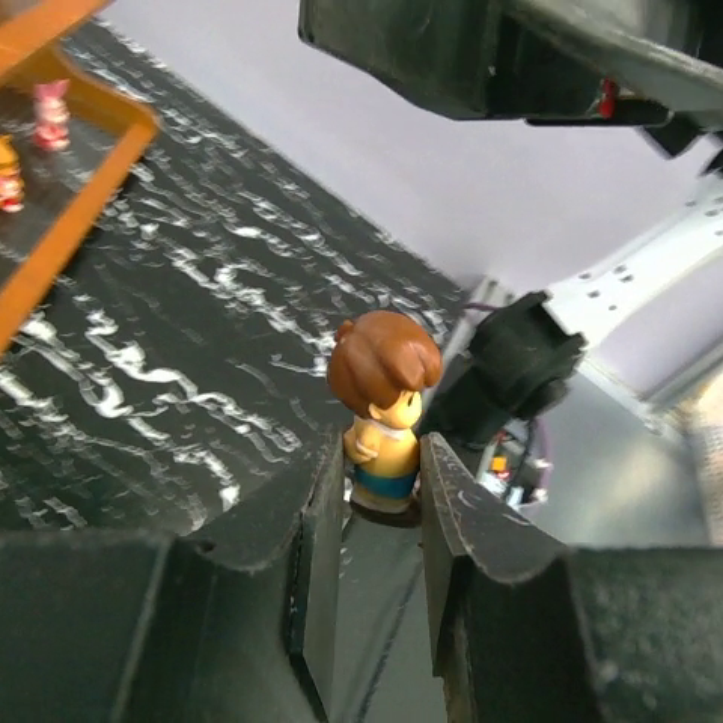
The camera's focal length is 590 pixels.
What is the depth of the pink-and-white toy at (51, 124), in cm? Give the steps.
Physical size ≈ 5.3 cm
Edges: (51, 82), (51, 149)
Apparent size = 149 - 82 = 67 px
Depth = focal length * physical size / apparent size = 590 * 5.3 / 67 = 46.7 cm
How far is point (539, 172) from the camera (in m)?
0.71
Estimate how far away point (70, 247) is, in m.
0.43
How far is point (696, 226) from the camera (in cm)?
46.5
